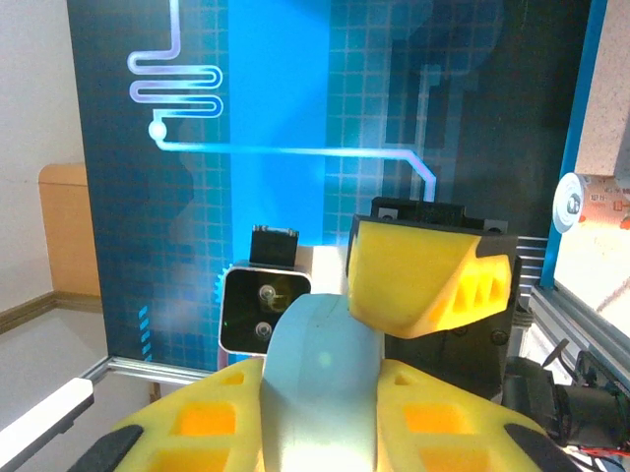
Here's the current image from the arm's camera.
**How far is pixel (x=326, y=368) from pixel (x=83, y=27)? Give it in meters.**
0.942

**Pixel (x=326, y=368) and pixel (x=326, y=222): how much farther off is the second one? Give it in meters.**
0.683

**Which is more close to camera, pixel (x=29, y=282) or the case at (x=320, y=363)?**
case at (x=320, y=363)

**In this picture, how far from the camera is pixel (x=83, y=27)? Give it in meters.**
0.761

